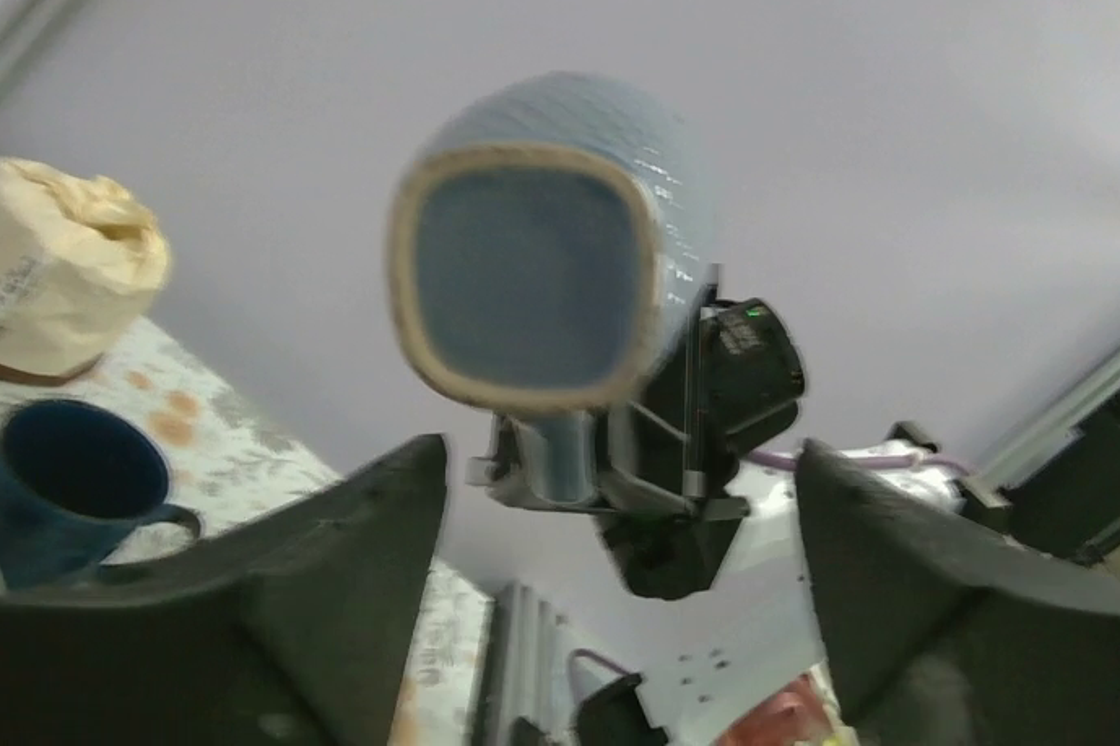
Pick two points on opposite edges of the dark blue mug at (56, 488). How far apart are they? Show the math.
Real size ≈ 9.6 cm
Opposite edges: (31, 402), (81, 570)
Size in pixels = √((81 - 31)² + (570 - 402)²) = 175 px
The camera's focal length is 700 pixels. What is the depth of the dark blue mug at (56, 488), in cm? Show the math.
Distance = focal length · real size / size in pixels = 700 · 9.6 / 175 = 38.4 cm
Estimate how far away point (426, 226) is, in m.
0.11
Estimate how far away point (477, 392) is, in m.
0.11
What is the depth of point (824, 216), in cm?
74.3
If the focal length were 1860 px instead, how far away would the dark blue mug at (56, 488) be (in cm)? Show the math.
Distance = focal length · real size / size in pixels = 1860 · 9.6 / 175 = 102.0 cm
